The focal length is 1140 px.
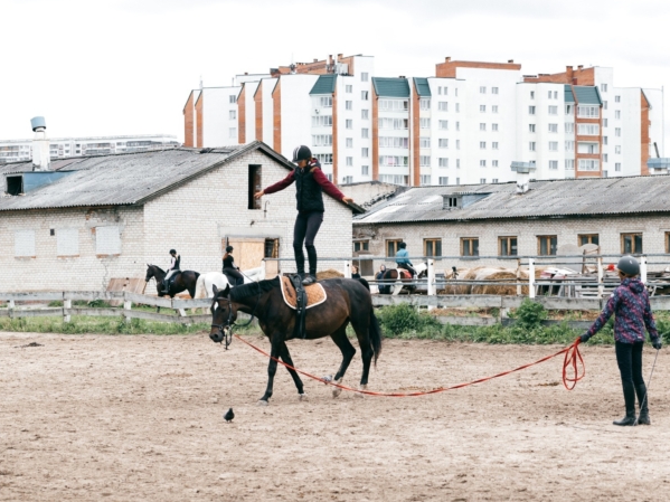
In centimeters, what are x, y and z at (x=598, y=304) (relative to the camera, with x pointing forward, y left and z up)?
(2198, -510, -104)

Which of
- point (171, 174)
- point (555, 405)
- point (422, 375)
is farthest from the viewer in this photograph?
point (171, 174)

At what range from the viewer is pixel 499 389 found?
15.0m

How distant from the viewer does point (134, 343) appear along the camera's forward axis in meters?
23.9

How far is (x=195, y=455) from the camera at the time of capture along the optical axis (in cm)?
1001

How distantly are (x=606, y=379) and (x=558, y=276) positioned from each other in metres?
14.0

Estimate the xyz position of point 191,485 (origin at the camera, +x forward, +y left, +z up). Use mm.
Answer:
(8674, 1088, -1785)

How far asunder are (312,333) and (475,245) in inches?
1242

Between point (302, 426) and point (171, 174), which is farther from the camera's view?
point (171, 174)

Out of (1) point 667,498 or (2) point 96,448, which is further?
(2) point 96,448

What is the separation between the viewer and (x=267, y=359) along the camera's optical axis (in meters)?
19.9

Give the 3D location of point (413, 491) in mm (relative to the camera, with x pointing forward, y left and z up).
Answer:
(8360, -575, -1765)

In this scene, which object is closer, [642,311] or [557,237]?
[642,311]

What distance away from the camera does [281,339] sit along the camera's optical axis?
1397 cm

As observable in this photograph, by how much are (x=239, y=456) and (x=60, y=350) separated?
43.4 ft

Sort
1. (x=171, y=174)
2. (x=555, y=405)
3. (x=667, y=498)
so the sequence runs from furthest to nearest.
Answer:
1. (x=171, y=174)
2. (x=555, y=405)
3. (x=667, y=498)

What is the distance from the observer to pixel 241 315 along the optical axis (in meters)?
25.9

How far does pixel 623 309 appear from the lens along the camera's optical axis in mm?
11314

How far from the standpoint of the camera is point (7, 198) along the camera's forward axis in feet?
142

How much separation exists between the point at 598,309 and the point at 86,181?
25.6m

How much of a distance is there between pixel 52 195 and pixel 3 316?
11941mm

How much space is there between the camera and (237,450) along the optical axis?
1030 cm

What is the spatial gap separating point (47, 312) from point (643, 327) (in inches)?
825
